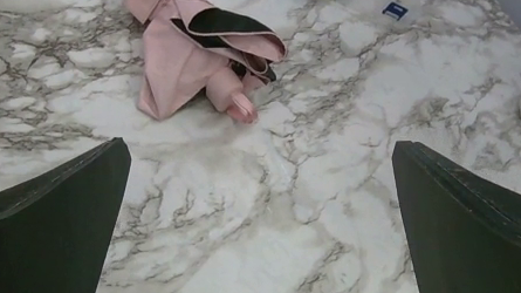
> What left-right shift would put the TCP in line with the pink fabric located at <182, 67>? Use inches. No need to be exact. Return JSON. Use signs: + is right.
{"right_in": -3}
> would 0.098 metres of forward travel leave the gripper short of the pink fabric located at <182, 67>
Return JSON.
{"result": true}
